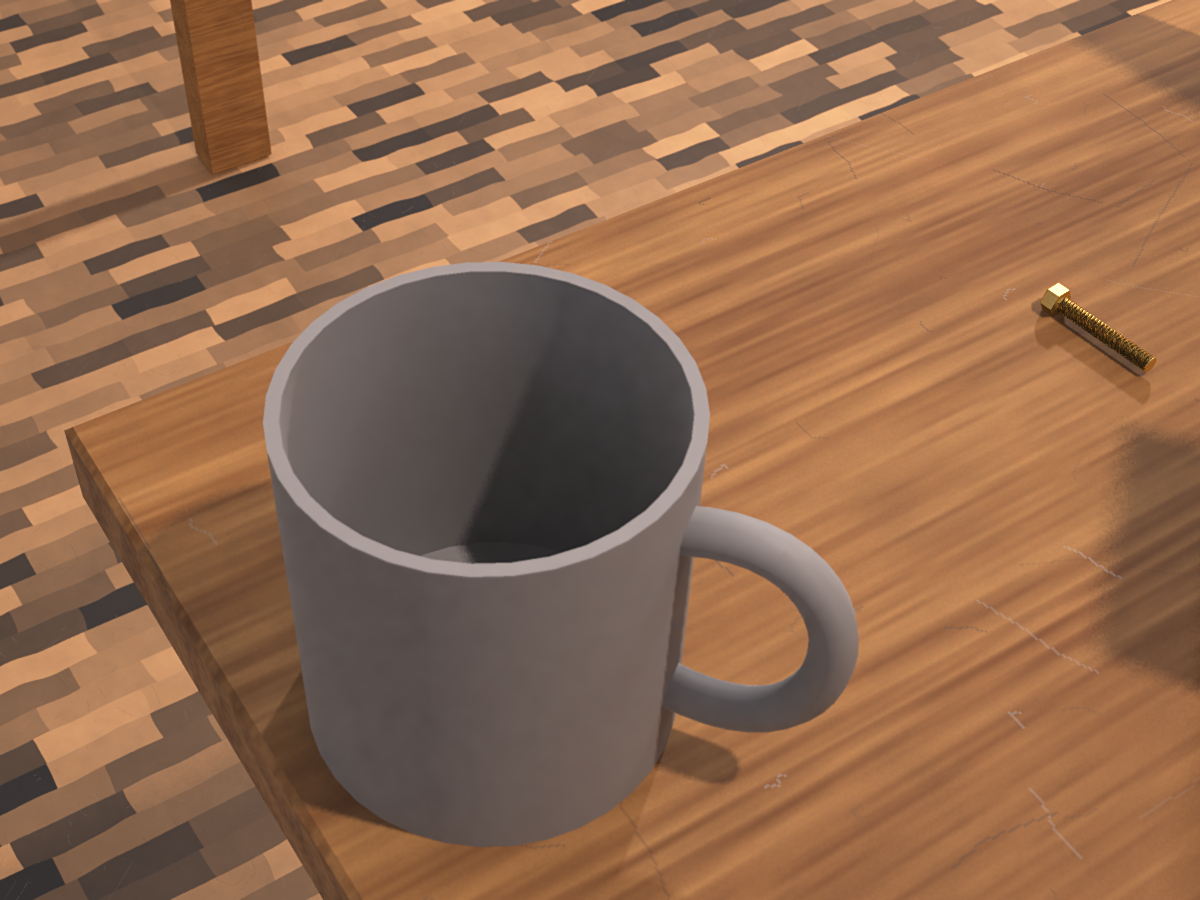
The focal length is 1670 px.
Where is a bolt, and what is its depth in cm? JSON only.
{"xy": [1094, 326], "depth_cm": 47.1}
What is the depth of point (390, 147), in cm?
184.5
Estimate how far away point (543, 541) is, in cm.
40.7
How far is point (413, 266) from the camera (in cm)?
170.7
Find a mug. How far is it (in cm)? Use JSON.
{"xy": [511, 471], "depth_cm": 39.1}
